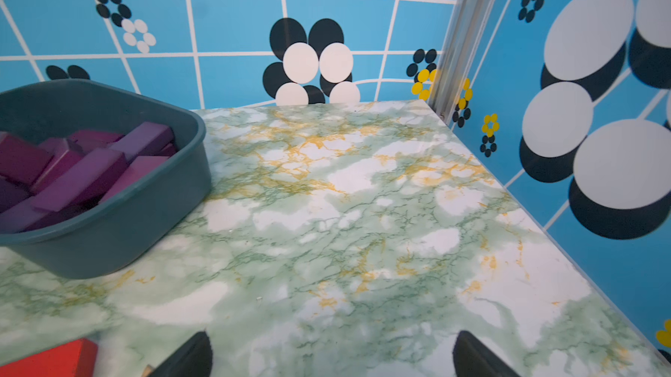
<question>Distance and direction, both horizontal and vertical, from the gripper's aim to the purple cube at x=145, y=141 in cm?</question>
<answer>18.0 cm left and 2.8 cm up.</answer>
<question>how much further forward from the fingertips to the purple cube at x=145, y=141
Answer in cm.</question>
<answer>I'd say 18.3 cm.</answer>
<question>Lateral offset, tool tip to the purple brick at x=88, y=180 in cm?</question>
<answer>Something like 18.8 cm left.</answer>
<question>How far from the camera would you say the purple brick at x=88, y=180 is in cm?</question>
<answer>19.6 cm.</answer>
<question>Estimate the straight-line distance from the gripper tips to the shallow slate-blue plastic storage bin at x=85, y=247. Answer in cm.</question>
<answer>It measures 18.0 cm.</answer>
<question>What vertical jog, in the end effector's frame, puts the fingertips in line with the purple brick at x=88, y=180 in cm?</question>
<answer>Shift 1.5 cm up to line up.</answer>
